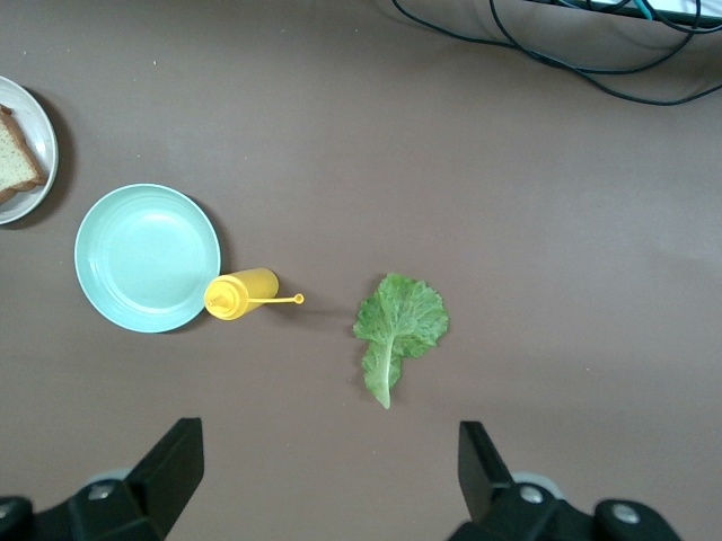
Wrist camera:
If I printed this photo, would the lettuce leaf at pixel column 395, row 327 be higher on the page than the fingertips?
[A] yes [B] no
[A] yes
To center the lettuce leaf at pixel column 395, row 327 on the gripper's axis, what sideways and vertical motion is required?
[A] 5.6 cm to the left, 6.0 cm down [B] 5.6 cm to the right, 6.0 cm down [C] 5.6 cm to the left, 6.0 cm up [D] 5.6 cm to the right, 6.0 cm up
[B] 5.6 cm to the right, 6.0 cm down
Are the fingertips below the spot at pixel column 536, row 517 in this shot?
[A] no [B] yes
[A] no
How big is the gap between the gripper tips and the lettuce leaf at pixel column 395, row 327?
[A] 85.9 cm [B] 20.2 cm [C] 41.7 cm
[C] 41.7 cm
